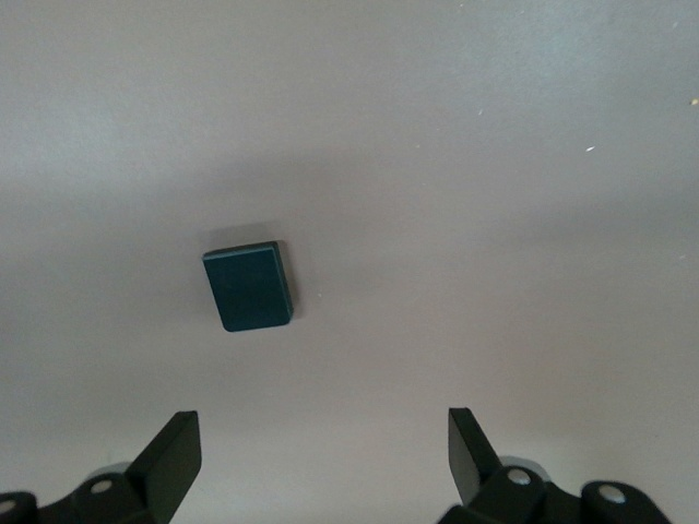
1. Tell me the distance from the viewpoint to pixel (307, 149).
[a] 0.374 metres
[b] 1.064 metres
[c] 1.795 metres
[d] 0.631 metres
[a]
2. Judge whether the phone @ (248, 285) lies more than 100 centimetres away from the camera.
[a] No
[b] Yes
[a]
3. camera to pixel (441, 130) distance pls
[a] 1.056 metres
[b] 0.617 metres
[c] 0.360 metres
[c]
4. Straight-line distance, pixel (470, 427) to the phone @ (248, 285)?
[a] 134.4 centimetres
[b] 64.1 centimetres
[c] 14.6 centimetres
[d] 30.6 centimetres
[d]
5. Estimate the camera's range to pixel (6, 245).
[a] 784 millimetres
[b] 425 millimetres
[b]
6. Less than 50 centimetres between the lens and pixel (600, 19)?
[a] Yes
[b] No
[a]
